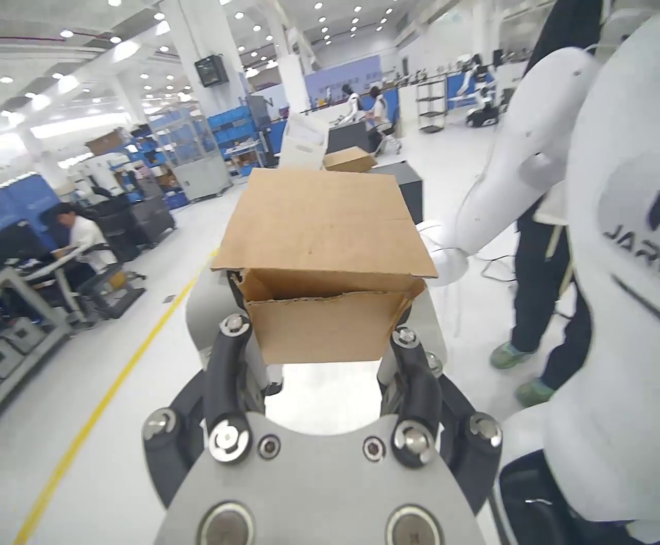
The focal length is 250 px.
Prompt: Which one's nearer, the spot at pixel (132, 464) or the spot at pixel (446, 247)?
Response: The spot at pixel (446, 247), it seems.

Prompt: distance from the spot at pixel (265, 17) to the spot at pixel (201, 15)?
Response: About 1.61 m, straight-line.

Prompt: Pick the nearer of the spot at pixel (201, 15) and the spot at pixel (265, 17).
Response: The spot at pixel (201, 15).

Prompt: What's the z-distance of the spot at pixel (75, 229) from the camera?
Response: It's about 2.53 m away.

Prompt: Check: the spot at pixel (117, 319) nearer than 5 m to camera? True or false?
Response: True.

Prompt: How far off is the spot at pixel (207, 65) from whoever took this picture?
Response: Maybe 5.35 m.

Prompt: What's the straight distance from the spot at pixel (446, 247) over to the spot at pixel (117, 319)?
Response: approx 3.25 m

